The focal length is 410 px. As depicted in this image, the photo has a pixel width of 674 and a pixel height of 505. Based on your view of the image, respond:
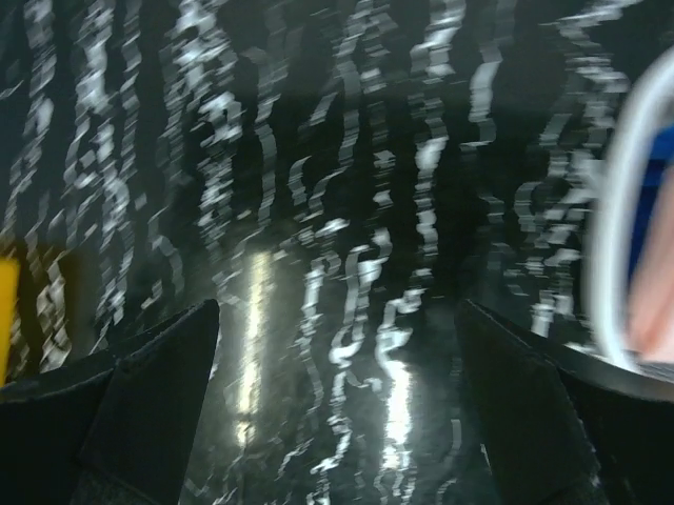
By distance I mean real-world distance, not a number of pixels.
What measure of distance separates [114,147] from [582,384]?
0.424 metres

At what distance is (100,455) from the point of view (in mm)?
77

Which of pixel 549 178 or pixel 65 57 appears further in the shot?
pixel 65 57

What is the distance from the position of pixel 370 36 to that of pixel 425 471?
373 millimetres

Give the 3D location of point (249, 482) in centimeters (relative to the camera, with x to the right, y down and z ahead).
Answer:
(-8.4, 20.6, 37.4)

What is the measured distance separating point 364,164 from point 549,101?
0.155 meters

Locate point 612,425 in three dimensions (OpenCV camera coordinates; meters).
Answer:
(0.043, 0.027, 0.064)

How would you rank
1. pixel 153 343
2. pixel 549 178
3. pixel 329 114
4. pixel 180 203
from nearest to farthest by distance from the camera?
pixel 153 343, pixel 549 178, pixel 329 114, pixel 180 203

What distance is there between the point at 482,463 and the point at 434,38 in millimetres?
356

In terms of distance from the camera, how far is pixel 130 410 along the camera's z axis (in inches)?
3.42

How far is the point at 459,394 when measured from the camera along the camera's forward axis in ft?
1.125

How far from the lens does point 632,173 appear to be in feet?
0.825

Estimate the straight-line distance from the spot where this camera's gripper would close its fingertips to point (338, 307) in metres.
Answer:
0.209

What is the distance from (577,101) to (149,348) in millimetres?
355

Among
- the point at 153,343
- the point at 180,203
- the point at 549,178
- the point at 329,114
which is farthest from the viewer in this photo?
the point at 180,203

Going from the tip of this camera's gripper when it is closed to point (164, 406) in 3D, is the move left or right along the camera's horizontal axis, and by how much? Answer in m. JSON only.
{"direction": "left", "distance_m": 0.043}

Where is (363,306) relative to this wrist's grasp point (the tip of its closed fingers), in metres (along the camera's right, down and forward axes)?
(0.021, 0.023, 0.204)

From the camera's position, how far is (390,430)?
13.89 inches

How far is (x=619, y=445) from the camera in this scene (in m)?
0.063

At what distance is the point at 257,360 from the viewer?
1.212 ft

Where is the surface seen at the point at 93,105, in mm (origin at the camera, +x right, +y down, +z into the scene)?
(-236, -144, 388)

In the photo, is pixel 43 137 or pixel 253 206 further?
pixel 43 137

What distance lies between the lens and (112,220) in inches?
15.28

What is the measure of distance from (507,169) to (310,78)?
0.183m

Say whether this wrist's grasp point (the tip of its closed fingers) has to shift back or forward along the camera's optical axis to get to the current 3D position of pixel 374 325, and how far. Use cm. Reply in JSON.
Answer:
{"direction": "forward", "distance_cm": 20.3}

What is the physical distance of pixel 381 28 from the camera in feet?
1.131
